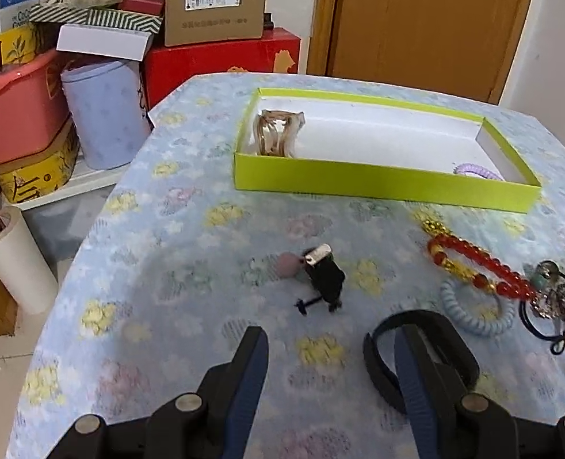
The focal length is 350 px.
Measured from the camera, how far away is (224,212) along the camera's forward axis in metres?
0.264

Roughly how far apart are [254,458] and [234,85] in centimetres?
45.4

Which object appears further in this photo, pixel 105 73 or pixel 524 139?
pixel 105 73

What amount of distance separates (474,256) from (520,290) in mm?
46

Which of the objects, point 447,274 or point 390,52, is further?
point 390,52

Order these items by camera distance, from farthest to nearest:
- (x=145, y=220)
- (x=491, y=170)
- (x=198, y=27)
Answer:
(x=198, y=27) → (x=491, y=170) → (x=145, y=220)

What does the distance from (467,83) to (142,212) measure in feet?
4.552

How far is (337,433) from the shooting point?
0.483 ft

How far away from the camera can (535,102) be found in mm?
1177

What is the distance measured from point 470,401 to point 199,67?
87.7 cm

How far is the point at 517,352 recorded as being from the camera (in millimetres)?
175

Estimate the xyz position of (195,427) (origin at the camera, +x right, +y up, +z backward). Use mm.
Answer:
(-22, -45, -72)

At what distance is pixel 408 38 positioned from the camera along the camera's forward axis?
1010mm

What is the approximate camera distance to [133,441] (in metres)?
0.069

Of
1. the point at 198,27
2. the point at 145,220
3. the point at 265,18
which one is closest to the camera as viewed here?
the point at 145,220

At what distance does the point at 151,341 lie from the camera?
0.596ft

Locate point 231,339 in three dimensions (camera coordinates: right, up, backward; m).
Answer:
(-0.029, -0.059, -0.186)

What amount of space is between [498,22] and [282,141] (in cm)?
135.4

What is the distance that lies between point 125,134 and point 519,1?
58.38 inches

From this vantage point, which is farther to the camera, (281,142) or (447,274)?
(281,142)

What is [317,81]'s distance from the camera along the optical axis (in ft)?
1.603

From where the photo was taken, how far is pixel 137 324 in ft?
0.620

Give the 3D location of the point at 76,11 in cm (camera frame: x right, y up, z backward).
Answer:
(-45.3, 45.7, -55.1)
